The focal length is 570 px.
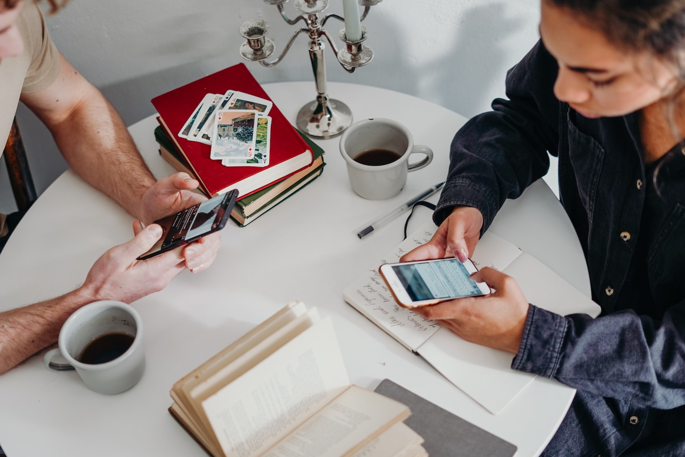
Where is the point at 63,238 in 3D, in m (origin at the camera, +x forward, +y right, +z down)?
(1.12, -0.55, 0.02)

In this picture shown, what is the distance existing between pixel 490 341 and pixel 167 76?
1.19 metres

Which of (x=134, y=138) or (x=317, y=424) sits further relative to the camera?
(x=134, y=138)

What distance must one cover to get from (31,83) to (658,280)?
1.28 metres

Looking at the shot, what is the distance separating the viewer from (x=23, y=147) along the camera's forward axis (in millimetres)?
1476

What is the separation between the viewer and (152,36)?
1506 mm

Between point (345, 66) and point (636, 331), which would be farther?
point (345, 66)

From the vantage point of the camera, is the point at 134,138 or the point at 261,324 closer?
the point at 261,324

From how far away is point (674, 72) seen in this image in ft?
2.23

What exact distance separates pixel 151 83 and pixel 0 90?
535 millimetres

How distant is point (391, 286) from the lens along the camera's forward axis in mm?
883

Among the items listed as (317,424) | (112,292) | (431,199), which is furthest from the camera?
(431,199)

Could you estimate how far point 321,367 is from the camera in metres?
0.80

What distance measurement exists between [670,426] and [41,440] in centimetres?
105

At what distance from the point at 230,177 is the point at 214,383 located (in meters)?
0.47

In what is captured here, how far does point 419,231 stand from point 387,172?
0.13 m

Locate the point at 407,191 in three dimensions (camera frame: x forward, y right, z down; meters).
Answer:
(1.17, 0.13, -0.07)

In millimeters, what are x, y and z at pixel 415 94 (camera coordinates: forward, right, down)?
(1690, 215, -395)

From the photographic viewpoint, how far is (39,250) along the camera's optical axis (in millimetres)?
1103

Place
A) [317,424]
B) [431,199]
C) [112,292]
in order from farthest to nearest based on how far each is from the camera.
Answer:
[431,199]
[112,292]
[317,424]

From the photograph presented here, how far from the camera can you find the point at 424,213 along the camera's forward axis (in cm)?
113

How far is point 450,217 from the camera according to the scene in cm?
102

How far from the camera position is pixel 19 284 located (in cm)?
106
